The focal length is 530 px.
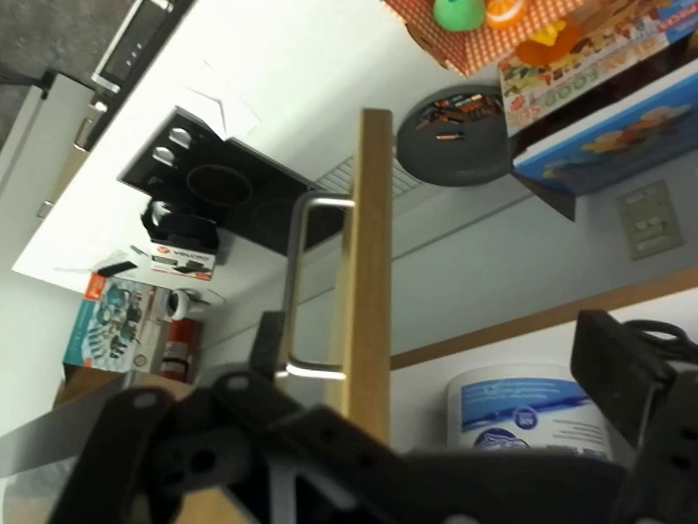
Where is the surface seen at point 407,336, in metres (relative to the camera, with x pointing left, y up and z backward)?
(-0.123, -0.158, -1.136)

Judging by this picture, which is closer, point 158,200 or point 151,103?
point 151,103

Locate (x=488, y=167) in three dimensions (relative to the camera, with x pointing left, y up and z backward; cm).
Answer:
(-27.1, 18.5, -106.0)

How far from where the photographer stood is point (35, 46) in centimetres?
211.5

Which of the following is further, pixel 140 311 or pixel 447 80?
pixel 140 311

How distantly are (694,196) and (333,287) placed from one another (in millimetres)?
831

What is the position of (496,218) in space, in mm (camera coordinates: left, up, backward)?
(-285, 84, -1049)

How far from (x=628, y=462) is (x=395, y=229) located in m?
0.806

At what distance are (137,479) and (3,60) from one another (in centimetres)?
268.5

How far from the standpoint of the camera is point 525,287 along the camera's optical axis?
3.114 ft

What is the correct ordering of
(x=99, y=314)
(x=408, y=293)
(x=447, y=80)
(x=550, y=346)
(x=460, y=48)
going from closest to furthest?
(x=550, y=346) < (x=460, y=48) < (x=447, y=80) < (x=408, y=293) < (x=99, y=314)

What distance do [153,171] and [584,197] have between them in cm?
88.8

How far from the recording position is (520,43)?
81.7 centimetres

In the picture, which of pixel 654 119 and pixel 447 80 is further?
pixel 447 80

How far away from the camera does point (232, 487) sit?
0.374 ft

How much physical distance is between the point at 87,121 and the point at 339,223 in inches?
31.56

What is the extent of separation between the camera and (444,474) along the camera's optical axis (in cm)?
9.1

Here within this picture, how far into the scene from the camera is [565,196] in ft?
2.865

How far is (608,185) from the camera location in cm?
87.1

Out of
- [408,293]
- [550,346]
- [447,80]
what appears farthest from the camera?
[408,293]

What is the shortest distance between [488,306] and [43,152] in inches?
74.86

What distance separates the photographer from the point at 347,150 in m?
1.100

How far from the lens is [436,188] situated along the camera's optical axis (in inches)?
46.54
